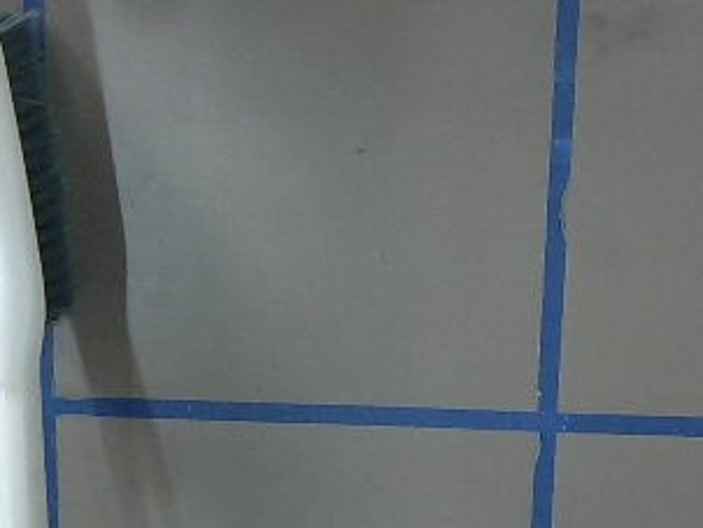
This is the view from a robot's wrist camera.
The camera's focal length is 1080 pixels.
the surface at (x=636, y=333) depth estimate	0.503 m.
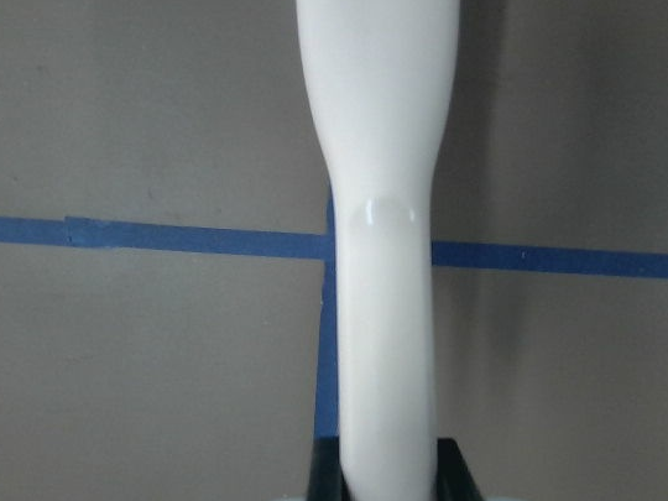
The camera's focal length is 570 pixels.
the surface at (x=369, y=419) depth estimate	0.133 m.
